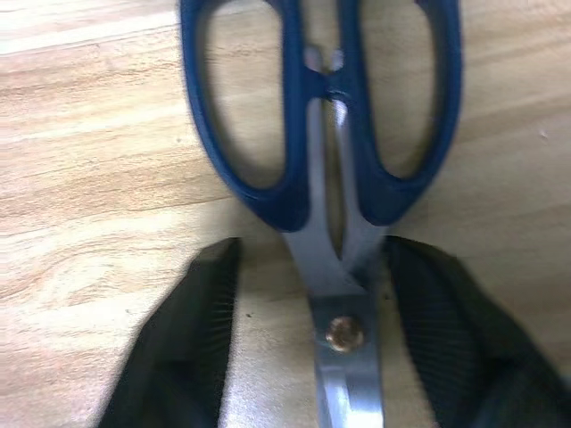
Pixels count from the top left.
> Depth of the long scissors at pixel (326, 151) from the viewer in centimetres? Just the number.
9.8
> Depth reading at pixel (504, 123) in centimetres? Just the number.
10.2
> I need the actual distance from pixel (539, 312) to pixel (420, 44), not the on-screen one. Use centimetres. Just the number.
8.5
